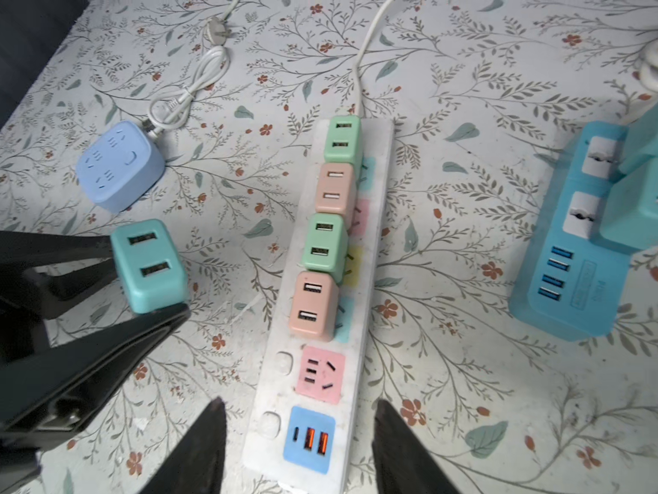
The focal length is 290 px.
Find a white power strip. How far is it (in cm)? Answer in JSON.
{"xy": [276, 397], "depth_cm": 22.4}
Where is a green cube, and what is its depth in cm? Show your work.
Pixel: (345, 140)
Opposite edges: (325, 146), (362, 146)
Span in pixels = 362 − 325 = 37 px
Physical span ≈ 2.9 cm
Depth = focal length × physical span / span in pixels = 290 × 2.9 / 37 = 22.7 cm
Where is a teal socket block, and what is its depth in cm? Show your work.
Pixel: (145, 252)
Opposite edges: (137, 222), (161, 307)
Span in pixels = √((161 − 137)² + (307 − 222)²) = 88 px
Physical span ≈ 4.4 cm
Depth = focal length × physical span / span in pixels = 290 × 4.4 / 88 = 14.5 cm
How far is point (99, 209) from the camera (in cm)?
38.2
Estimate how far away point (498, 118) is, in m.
0.284
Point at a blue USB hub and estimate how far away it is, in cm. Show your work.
Pixel: (564, 299)
Opposite edges: (553, 334), (624, 127)
Span in pixels = √((624 − 553)² + (334 − 127)²) = 219 px
Physical span ≈ 16.1 cm
Depth = focal length × physical span / span in pixels = 290 × 16.1 / 219 = 21.3 cm
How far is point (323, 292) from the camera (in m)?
0.194
